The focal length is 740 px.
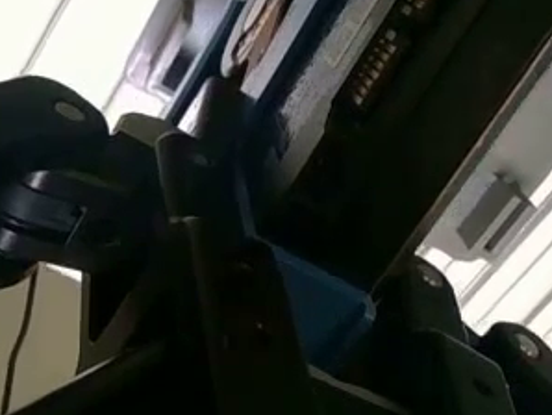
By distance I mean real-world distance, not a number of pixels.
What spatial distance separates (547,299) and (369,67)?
33.8 cm

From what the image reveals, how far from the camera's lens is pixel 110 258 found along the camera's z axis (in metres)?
0.109

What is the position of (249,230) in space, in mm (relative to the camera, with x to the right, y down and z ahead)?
(-4, 3, 107)

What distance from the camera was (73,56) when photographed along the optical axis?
327mm

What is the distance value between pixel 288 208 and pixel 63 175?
35 millimetres

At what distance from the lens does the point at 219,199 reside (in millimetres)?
109

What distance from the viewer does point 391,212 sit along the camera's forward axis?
0.377 feet

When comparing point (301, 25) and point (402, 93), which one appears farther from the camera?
point (301, 25)

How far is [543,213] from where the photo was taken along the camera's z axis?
38.6 centimetres

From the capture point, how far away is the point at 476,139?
111 millimetres

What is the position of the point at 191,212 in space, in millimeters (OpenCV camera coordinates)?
(-12, 1, 101)

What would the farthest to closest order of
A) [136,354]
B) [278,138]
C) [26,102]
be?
[278,138]
[26,102]
[136,354]

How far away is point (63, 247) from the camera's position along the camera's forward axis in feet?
0.344

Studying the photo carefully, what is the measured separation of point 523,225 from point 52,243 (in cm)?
29.1

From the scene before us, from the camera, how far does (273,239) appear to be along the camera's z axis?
0.385ft

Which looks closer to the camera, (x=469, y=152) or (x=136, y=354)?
(x=136, y=354)

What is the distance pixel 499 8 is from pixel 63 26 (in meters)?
0.255

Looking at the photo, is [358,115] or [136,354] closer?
[136,354]

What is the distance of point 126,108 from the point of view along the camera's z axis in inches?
13.42

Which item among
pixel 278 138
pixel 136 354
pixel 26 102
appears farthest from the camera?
pixel 278 138

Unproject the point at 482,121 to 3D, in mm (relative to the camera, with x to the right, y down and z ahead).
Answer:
(31, -13, 110)

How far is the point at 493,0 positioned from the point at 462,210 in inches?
10.60

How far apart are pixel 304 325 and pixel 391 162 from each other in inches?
1.13
